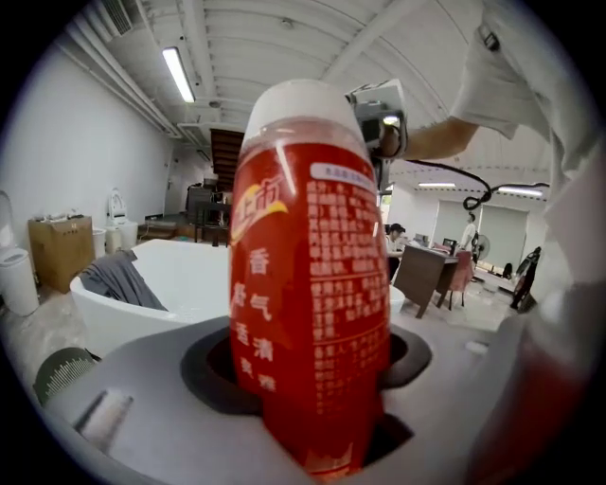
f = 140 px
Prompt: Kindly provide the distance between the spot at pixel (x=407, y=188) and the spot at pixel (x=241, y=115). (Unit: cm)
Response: approx 577.2 centimetres

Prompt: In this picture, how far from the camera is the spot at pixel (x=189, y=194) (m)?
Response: Roughly 2.556 metres.

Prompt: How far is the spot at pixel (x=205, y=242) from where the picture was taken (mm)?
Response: 2717 millimetres from the camera.

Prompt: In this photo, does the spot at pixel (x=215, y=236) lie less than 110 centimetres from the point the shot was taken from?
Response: Yes.

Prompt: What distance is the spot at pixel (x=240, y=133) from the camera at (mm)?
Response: It's 2845 millimetres away.

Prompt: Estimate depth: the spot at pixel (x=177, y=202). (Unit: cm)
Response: Approximately 355.0 centimetres.

